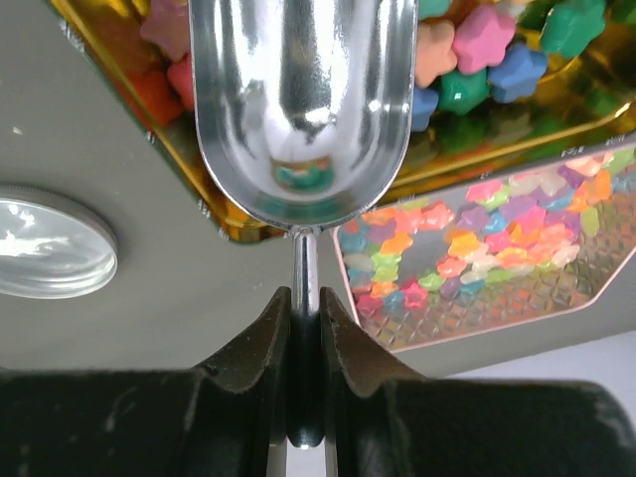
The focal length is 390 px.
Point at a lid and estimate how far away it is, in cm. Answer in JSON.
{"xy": [58, 248], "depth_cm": 22.0}
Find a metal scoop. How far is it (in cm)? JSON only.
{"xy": [303, 81], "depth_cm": 10.4}
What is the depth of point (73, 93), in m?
0.156
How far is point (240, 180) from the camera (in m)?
0.113
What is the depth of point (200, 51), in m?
0.100
